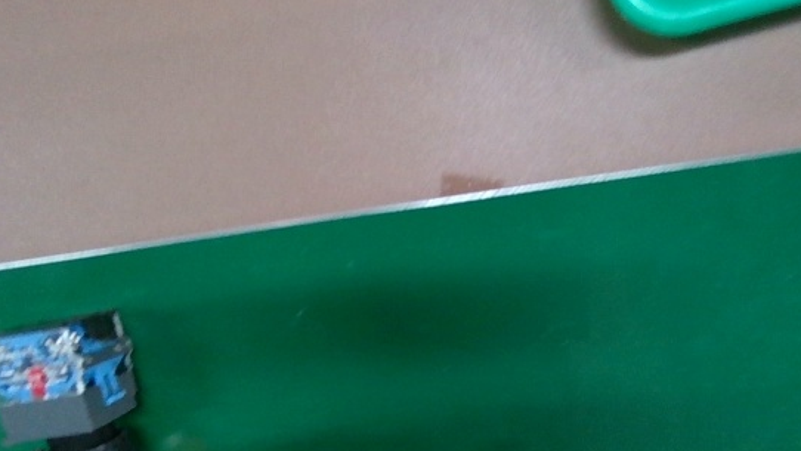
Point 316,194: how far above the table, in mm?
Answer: approximately 0 mm
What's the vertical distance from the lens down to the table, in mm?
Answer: approximately 277 mm
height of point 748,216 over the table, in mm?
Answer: approximately 71 mm
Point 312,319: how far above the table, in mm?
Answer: approximately 71 mm
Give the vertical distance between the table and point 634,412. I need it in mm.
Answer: approximately 72 mm
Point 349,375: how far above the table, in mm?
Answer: approximately 71 mm
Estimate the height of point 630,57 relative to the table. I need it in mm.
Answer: approximately 0 mm
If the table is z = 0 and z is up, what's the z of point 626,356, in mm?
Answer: approximately 71 mm
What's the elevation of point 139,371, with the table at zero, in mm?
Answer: approximately 71 mm
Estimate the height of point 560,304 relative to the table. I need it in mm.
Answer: approximately 71 mm
